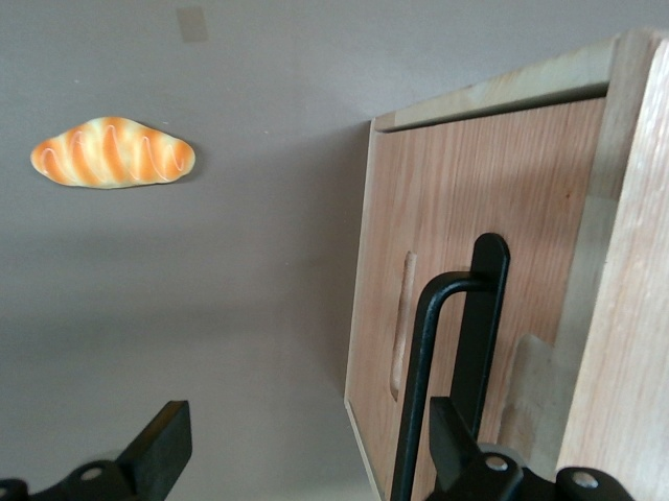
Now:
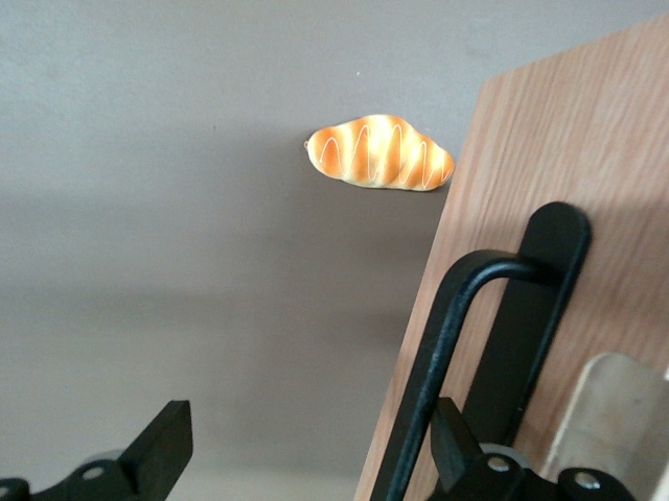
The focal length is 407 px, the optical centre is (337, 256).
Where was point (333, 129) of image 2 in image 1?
[51, 141]
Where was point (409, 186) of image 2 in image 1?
[148, 180]
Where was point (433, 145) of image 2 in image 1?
[160, 138]
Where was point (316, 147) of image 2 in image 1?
[36, 160]
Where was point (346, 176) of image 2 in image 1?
[78, 182]
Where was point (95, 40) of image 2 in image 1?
out of view
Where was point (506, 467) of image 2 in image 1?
on the gripper
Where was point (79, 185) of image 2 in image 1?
out of view
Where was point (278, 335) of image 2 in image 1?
[75, 340]
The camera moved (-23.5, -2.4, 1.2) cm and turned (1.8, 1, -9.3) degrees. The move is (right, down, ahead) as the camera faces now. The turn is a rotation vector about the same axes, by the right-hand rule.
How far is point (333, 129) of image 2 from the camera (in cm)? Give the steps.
Match in image 1: (51, 141)
Lens distortion: small
Corrected for the turn = (51, 141) rotated by (-1.8, -1, 9.3) degrees = (65, 108)
Parallax in x = 65 - 333 = -268 px
Pixels from centre = 65 - 337 = -272 px
Depth = (focal length * move right - pixels from centre * move ahead) / parallax = (407 * (-23.5) - (-272) * 1.2) / (-268) = (-9564.5 - (-326.4)) / (-268) = -9238.1 / (-268) = 34.5 cm
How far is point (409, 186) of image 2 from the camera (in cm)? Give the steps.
Match in image 1: (148, 180)
Lens distortion: small
Corrected for the turn = (148, 180) rotated by (-1.8, -1, 9.3) degrees = (154, 162)
Parallax in x = 154 - 409 = -255 px
Pixels from centre = 154 - 337 = -183 px
Depth = (focal length * move right - pixels from centre * move ahead) / parallax = (407 * (-23.5) - (-183) * 1.2) / (-255) = (-9564.5 - (-219.6)) / (-255) = -9344.9 / (-255) = 36.6 cm
